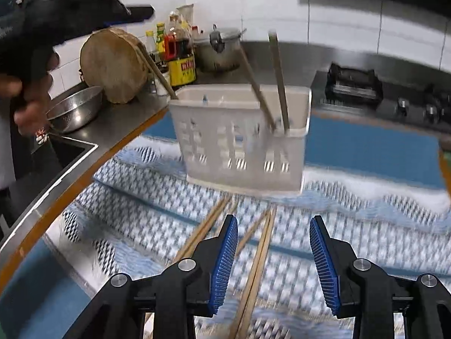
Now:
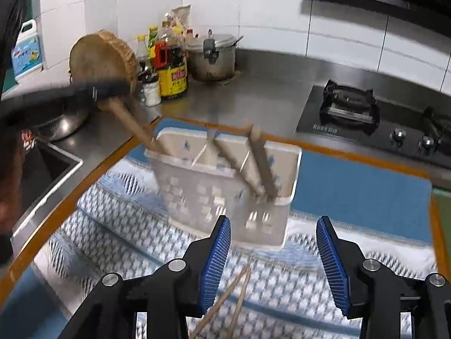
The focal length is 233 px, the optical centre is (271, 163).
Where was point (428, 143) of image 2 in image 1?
[431, 111]
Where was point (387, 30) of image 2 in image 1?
[383, 13]
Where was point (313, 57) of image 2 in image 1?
[315, 44]
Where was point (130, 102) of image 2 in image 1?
[142, 93]
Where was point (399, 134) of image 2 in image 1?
[403, 103]
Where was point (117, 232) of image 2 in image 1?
[134, 193]
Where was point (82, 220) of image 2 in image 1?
[98, 189]
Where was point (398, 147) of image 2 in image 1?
[404, 117]
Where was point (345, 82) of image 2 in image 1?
[347, 64]
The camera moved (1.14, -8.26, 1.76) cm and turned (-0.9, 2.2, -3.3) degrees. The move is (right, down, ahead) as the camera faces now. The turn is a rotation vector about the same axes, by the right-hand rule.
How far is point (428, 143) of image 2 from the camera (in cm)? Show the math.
In image 1: (431, 111)
Lens distortion: too large to triangulate
Depth by eye ≈ 61.3 cm
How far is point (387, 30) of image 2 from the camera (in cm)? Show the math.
In image 1: (383, 13)
Lens distortion: too large to triangulate
Depth by eye ≈ 77.2 cm
